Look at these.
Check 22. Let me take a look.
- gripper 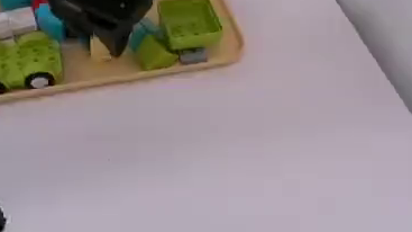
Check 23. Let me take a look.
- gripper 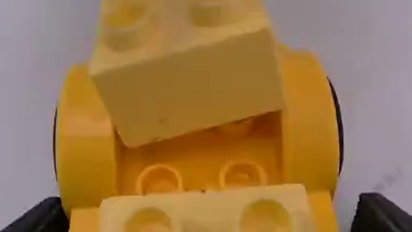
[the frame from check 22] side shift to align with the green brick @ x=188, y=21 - left: 3 cm
